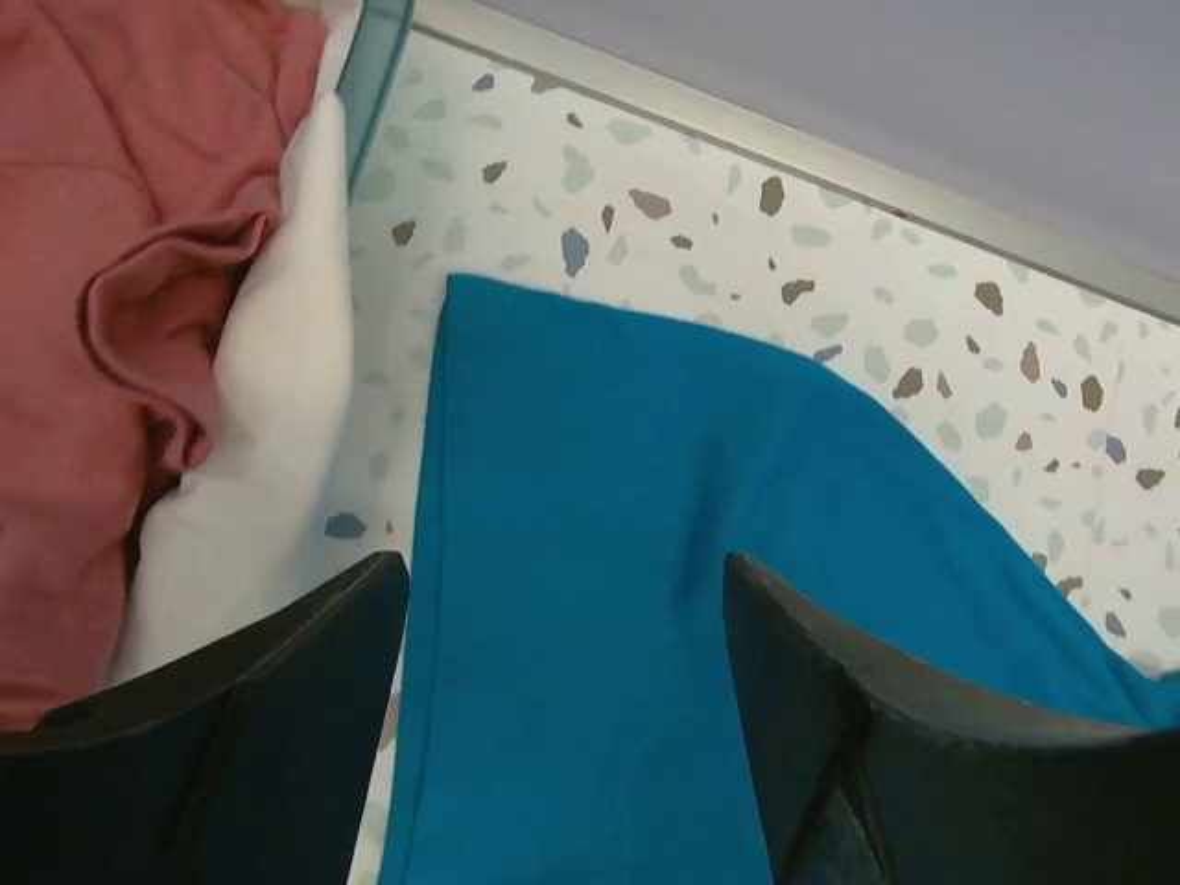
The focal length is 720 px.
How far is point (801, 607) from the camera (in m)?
0.110
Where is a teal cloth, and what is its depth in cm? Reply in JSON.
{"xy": [613, 450], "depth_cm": 31.6}
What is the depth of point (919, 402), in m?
0.352
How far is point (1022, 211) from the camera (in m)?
0.371
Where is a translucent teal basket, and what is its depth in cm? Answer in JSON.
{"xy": [375, 35], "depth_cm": 22.9}
